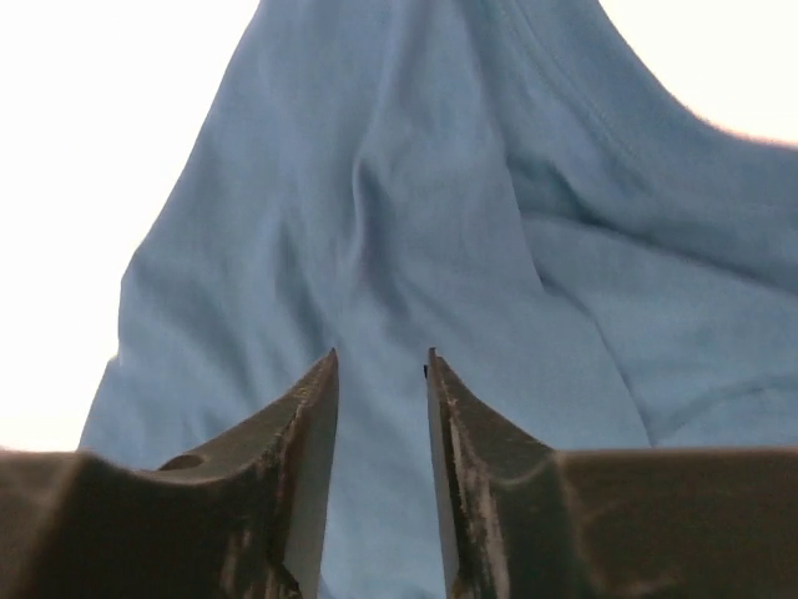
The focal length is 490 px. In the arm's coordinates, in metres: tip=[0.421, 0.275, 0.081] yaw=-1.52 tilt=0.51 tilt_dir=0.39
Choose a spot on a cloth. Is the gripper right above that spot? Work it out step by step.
Cloth: pixel (466, 177)
Spot straight below the gripper: (415, 292)
Offset right in the image: about 0.019 m
Offset up in the image: about 0.048 m
Image right, in the arm's axes = (cos(yaw), sin(yaw)) = (cos(-1.52), sin(-1.52)) = (0.051, -0.999)
Image up, in the arm's axes = (-sin(yaw), cos(yaw)) = (0.999, 0.051)
Move = offset right * image right + offset up * image up = 0.019 * (0.051, -0.999) + 0.048 * (0.999, 0.051) = (0.049, -0.017) m
Target = tip + move = (0.421, 0.275) + (0.049, -0.017) = (0.470, 0.258) m
Length of the move = sqrt(0.049^2 + (-0.017)^2) = 0.052 m
Lined up (within 0.02 m)? 0.052 >= 0.02, so no
